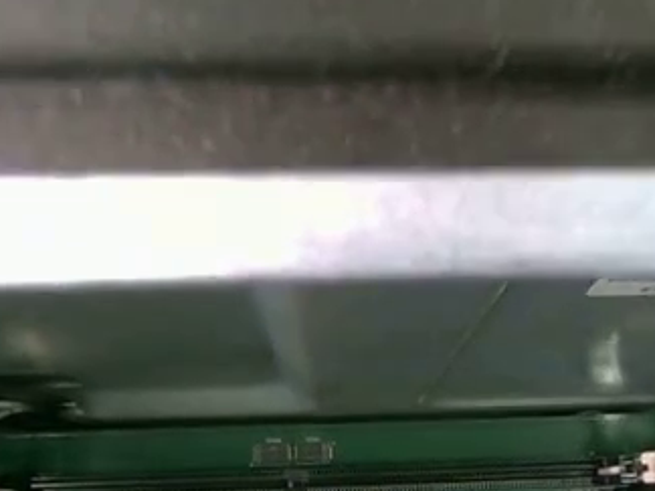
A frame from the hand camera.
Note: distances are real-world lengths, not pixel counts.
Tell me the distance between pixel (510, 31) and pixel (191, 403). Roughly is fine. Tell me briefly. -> Looks like 6 inches.
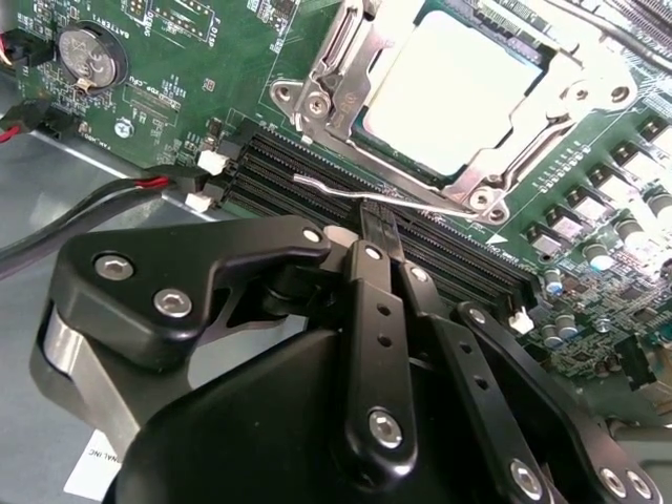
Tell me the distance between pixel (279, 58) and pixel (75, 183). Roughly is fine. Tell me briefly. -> Looks like 4 inches.
